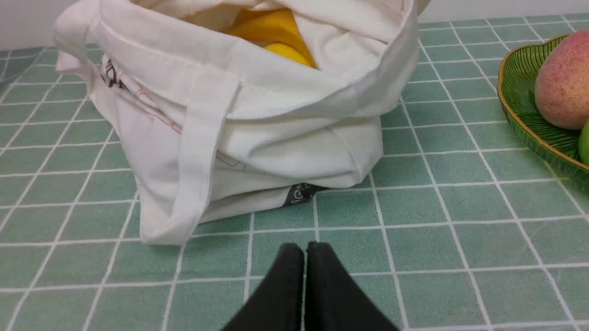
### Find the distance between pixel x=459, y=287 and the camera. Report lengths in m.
0.265 m.

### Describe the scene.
A white fabric bag with something yellow inside sits on a green tiled surface. At the right edge is part of a green bowl or basket holding a reddish, round fruit-like item and something green. Dark gripper fingers reach in from the bottom.

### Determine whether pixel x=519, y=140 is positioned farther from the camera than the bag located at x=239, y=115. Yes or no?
Yes.

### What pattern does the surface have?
It has a grid of pale lines dividing it into green tiles.

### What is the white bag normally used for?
It is normally used for holding and carrying things.

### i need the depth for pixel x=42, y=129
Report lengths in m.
0.414 m.

